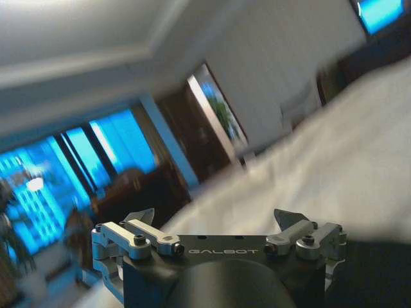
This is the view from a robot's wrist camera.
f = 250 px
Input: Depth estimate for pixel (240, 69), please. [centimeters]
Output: 404.7 centimeters
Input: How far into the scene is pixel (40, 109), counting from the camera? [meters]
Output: 3.286 meters
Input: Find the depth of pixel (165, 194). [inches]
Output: 130.1 inches
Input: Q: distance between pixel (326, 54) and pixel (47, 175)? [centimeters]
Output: 414.7 centimeters
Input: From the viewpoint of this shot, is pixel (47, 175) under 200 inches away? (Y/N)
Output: Y
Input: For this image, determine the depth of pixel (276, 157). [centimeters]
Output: 69.3 centimeters
